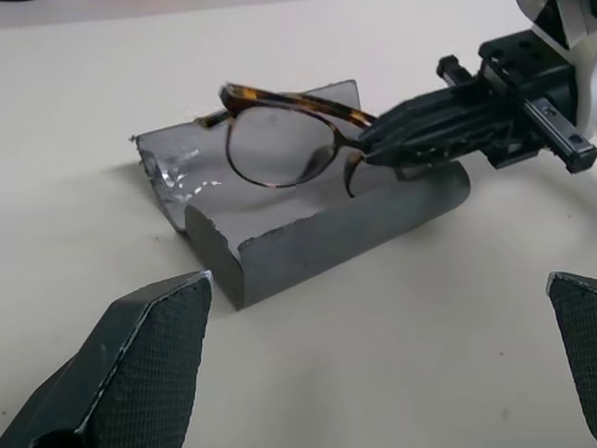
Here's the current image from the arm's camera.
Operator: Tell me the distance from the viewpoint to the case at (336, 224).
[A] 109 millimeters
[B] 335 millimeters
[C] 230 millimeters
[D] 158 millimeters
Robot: C
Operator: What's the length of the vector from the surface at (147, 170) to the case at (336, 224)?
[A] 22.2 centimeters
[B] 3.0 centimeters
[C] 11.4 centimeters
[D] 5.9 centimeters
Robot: C
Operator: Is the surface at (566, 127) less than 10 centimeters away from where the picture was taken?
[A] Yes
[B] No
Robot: B
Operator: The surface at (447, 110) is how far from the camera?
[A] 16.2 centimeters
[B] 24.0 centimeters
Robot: B
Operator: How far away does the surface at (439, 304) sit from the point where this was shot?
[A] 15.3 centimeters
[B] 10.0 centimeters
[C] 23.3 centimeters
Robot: C
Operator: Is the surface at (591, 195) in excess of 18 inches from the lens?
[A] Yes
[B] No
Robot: B
